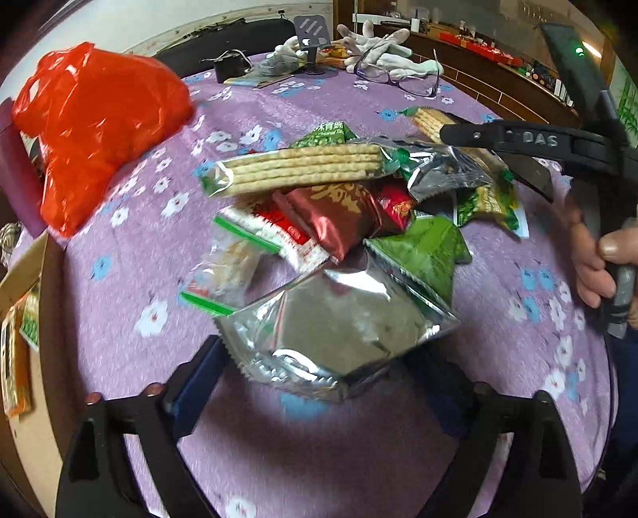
Q1. Roughly how far is pixel <255, 461> from pixel <217, 312> in the actual scene? (Unit: mm)
A1. 79

Q2. Pixel <352, 205> is how far from the camera? (Unit: mm)
A2. 119

Q3. how much deeper in the frame is pixel <400, 169> than pixel <255, 461>
(Unit: mm)
A3. 48

Q4. Please tell me whether pixel <203, 283> or pixel <289, 413> is farther from the camera.
A4. pixel <203, 283>

Q5. Need the camera-distance difference: pixel <217, 312> minus pixel <356, 343>. (Unit: mm)
A5. 31

Q6. How far apart are pixel <352, 205> and pixel <289, 413> in real space, point to point? (Unit: mm)
A6. 106

